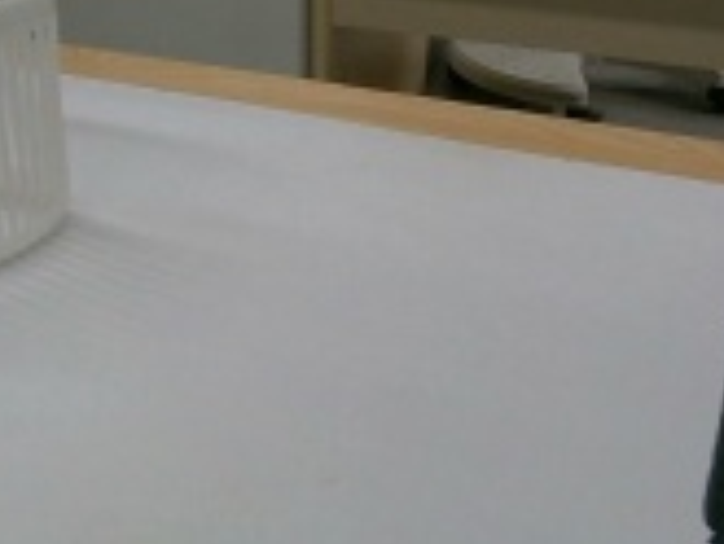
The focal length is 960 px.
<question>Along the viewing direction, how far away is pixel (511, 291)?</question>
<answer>32.6 cm</answer>
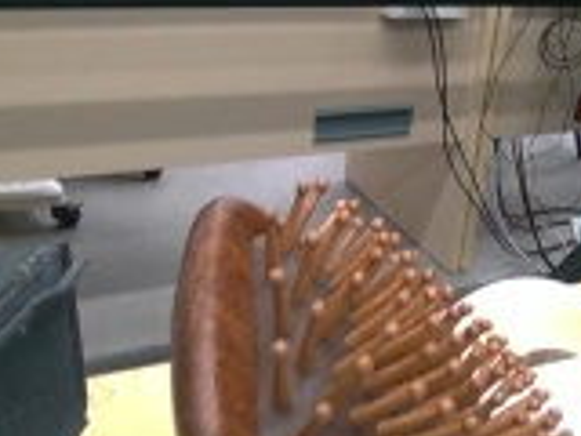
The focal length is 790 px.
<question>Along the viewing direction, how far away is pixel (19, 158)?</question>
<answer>134.3 cm</answer>
